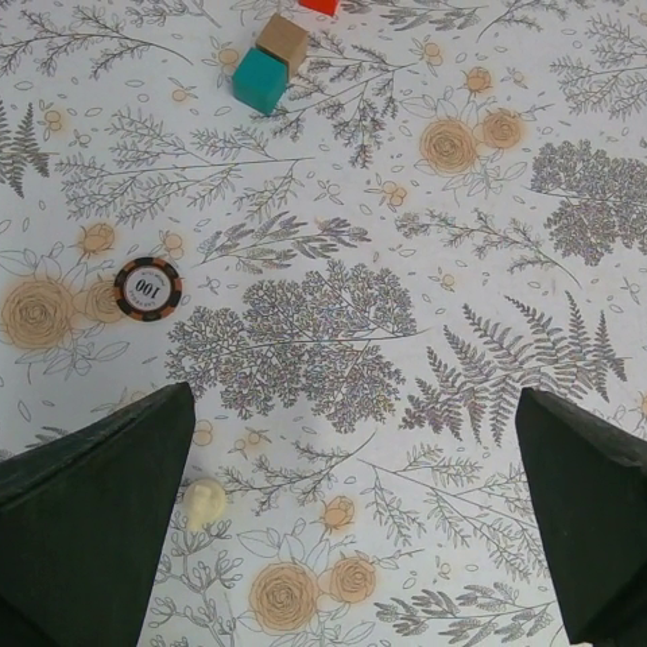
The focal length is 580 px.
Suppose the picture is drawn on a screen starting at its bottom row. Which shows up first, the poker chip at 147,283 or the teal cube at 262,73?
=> the poker chip
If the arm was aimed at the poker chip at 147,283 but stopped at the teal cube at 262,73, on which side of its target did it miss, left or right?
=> right
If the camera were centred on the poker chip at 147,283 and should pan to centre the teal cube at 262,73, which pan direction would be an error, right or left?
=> left
